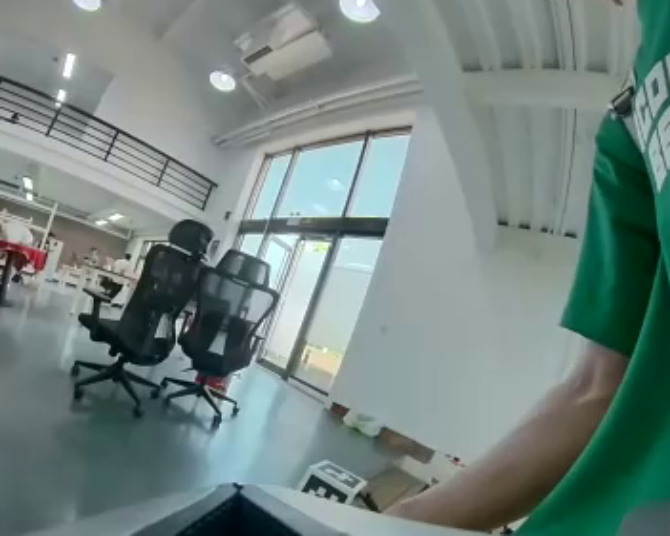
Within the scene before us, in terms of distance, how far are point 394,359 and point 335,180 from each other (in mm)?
3386

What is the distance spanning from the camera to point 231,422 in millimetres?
1778

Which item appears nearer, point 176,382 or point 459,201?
point 176,382

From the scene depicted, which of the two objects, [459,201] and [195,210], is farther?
[195,210]

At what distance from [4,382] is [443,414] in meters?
3.704

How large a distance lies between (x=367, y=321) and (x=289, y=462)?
2.355 metres

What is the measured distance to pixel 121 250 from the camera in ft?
21.529

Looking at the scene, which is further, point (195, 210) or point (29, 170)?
point (195, 210)

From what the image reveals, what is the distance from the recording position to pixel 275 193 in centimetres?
619.7

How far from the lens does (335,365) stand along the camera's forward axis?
13.208ft

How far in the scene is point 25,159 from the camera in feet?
11.079

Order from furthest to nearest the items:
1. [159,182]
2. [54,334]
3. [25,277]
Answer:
[159,182]
[25,277]
[54,334]

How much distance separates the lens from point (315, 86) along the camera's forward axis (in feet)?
18.691

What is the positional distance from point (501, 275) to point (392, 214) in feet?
5.202

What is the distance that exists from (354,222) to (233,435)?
378.0 centimetres

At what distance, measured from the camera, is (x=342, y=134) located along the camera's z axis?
5.666 metres

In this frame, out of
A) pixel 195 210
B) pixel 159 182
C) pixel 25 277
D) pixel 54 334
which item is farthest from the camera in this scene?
pixel 195 210

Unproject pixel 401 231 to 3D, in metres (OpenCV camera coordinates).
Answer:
(0.860, -0.474, 3.990)

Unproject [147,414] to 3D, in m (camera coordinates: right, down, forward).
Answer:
(-1.076, 0.840, 1.304)

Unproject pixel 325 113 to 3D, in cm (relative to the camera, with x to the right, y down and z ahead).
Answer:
(-5.9, -296.6, 566.1)

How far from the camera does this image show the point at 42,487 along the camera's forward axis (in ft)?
1.420

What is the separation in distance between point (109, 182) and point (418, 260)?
18.528 feet

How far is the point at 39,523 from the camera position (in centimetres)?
31.0
